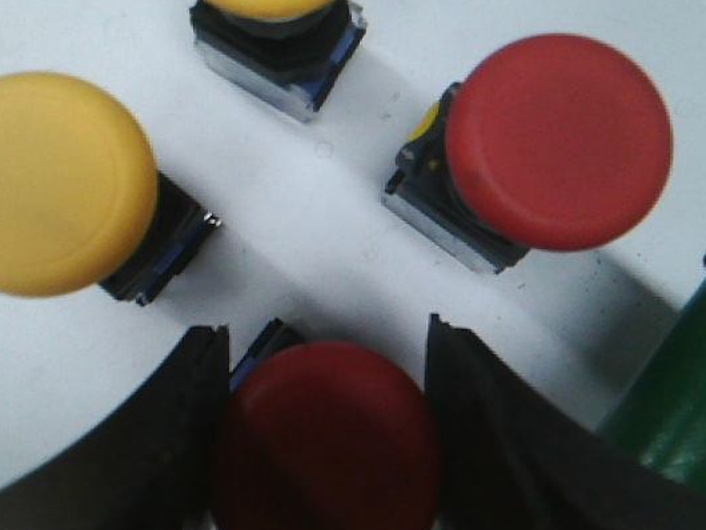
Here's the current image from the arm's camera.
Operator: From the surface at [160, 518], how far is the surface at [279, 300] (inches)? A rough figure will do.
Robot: 4 inches
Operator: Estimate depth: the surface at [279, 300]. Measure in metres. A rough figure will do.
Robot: 0.18 metres
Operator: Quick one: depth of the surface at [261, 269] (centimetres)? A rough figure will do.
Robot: 18 centimetres
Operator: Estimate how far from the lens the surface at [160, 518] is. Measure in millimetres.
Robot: 78 millimetres
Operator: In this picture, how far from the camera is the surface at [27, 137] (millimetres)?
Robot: 104 millimetres
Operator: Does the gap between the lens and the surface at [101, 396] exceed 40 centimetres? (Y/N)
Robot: N
